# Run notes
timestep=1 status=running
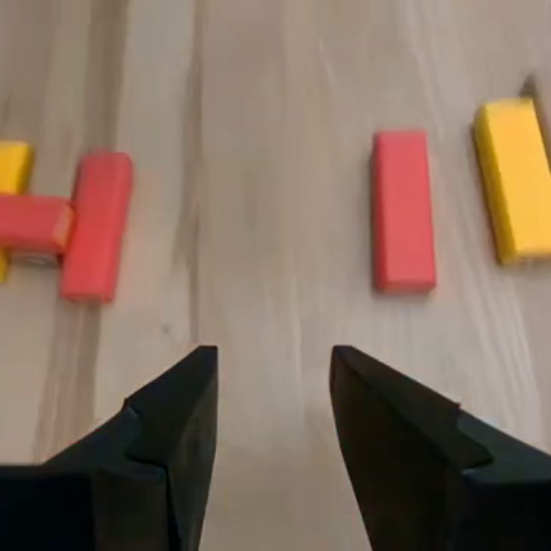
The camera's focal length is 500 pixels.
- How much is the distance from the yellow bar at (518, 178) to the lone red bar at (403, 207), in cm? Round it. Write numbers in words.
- five centimetres
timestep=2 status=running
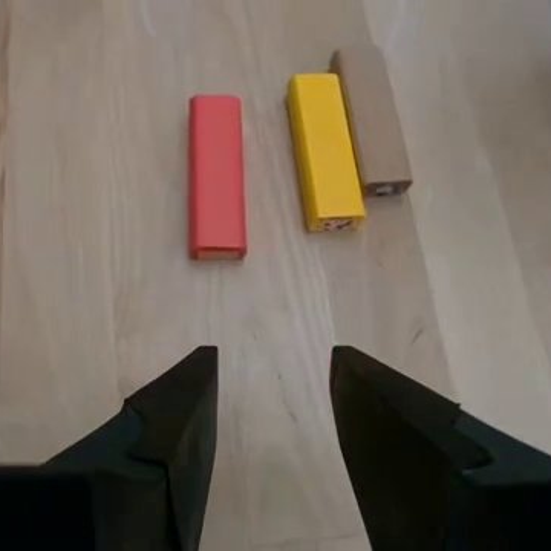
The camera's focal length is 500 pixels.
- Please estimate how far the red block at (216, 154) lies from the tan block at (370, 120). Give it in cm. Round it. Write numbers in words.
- eight centimetres
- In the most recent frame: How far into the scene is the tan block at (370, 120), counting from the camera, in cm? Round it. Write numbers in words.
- twenty-three centimetres
